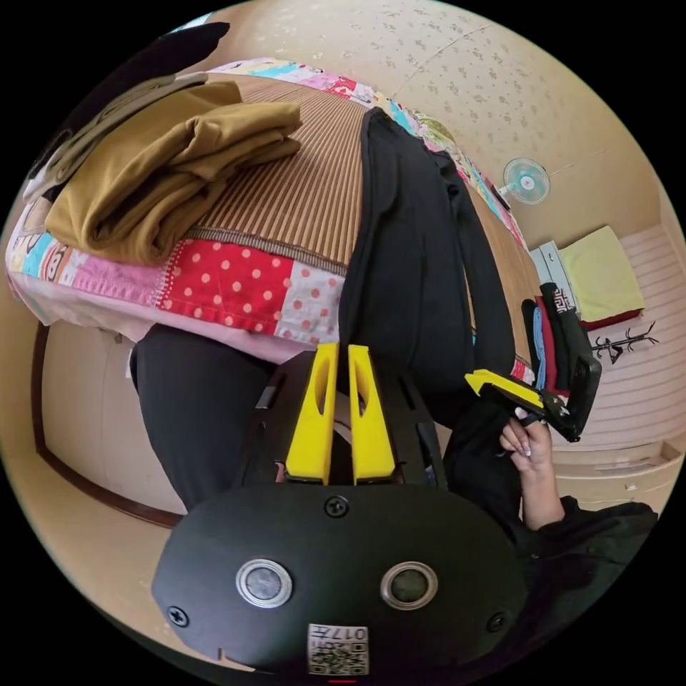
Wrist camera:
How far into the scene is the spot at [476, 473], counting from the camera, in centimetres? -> 36.2 cm.
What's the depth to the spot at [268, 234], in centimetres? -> 17.8 cm.
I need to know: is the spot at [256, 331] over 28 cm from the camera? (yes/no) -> No.
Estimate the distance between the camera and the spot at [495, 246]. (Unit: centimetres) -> 56.9 cm.
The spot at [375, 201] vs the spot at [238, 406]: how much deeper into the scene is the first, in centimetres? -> 9.3 cm.
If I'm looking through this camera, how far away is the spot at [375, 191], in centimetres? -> 25.7 cm.
